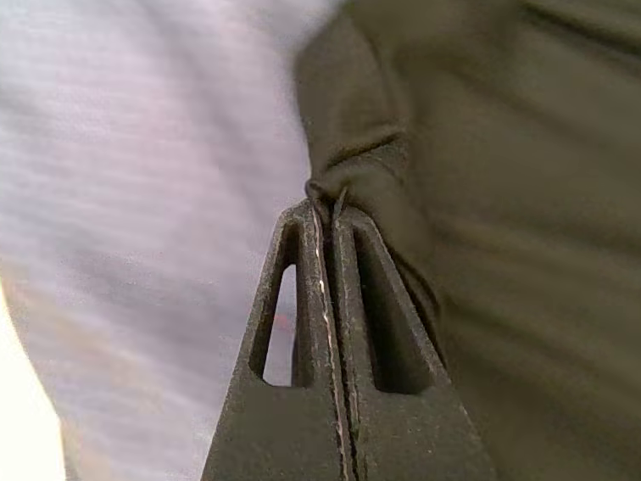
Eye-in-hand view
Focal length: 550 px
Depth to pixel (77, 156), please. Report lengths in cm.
19.8 cm
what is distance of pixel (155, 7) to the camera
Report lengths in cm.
19.8 cm
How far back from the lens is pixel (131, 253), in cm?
19.3 cm
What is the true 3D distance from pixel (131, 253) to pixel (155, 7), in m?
0.091 m
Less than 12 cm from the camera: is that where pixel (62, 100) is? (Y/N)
N
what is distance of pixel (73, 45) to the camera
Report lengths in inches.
7.9 in
